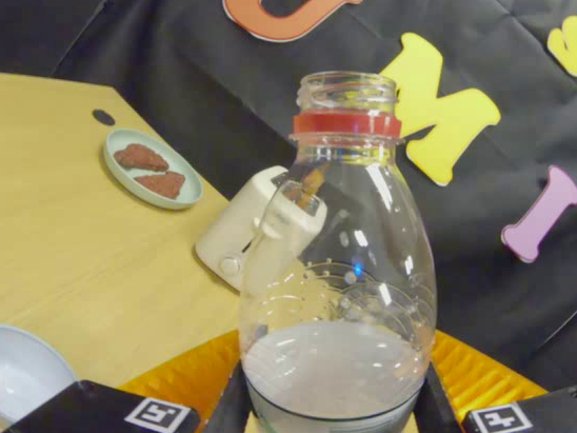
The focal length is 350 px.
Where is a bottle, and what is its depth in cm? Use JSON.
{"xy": [337, 281], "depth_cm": 8.3}
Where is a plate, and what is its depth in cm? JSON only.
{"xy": [121, 137], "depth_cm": 53.5}
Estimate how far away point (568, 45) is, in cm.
80.2
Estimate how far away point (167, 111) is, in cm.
74.5
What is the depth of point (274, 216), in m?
0.09
